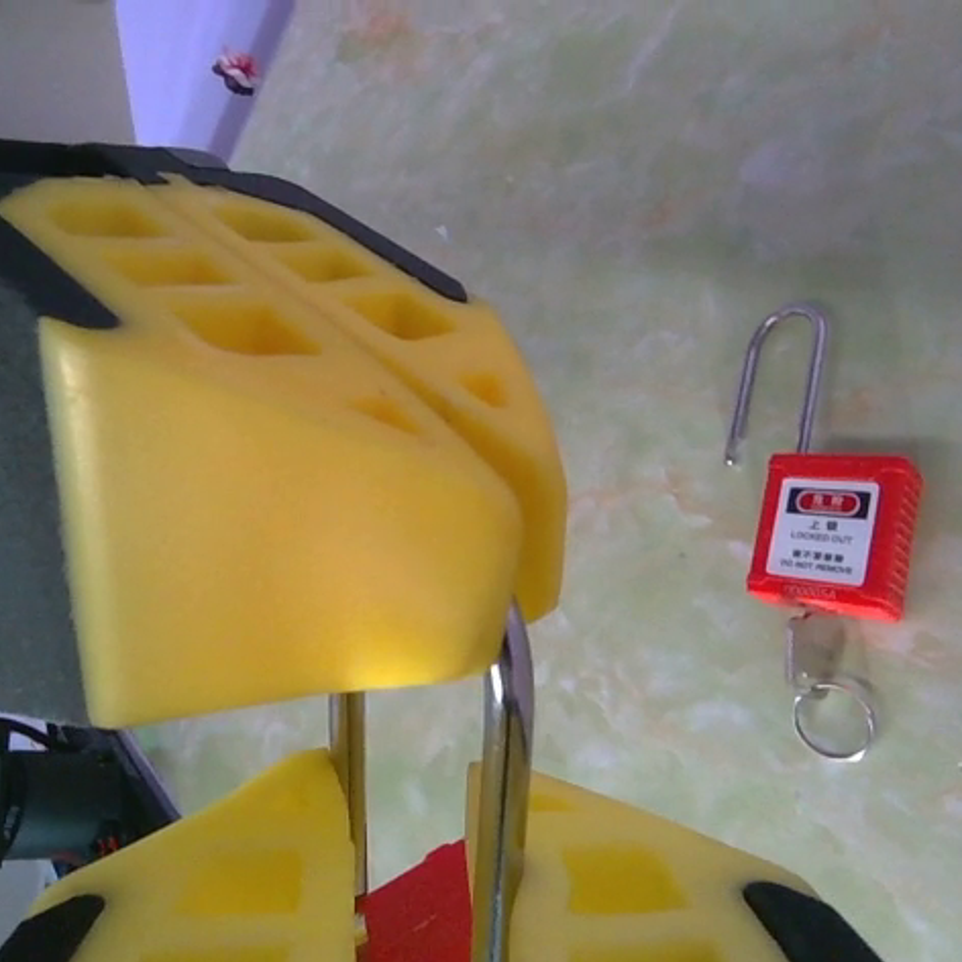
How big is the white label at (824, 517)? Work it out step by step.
Actual size: about 3.0 cm
Edge pixels: (815, 579), (830, 481)
Apparent size = sqrt((830 - 815)^2 + (579 - 481)^2) = 99 px
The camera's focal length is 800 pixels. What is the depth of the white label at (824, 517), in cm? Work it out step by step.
Distance = focal length * actual size / apparent size = 800 * 3.0 / 99 = 24.2 cm
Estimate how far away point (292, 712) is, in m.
0.409
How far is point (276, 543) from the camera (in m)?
0.060
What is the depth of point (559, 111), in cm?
38.9
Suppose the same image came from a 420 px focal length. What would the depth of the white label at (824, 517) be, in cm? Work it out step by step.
Distance = focal length * actual size / apparent size = 420 * 3.0 / 99 = 12.7 cm
